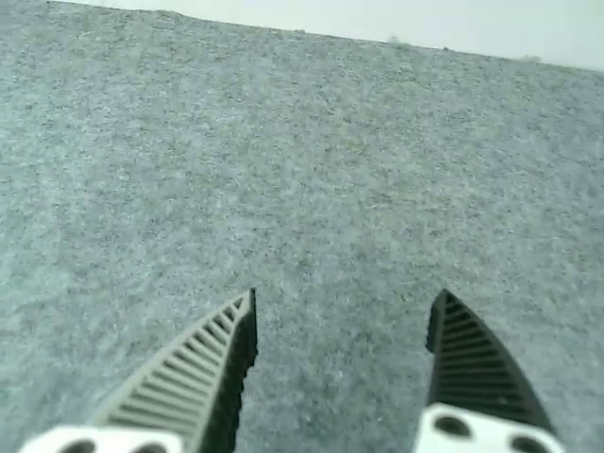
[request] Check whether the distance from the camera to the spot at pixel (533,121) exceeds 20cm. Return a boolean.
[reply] true
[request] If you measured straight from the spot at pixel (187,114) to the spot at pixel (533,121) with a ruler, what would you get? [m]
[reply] Somewhere around 0.253m.
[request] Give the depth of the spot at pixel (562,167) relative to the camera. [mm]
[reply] Looks like 294mm.
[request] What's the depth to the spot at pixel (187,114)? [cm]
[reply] 28.0cm.
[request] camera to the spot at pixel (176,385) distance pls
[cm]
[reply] About 8.7cm.
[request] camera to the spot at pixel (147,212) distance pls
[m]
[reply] Roughly 0.230m from the viewpoint.
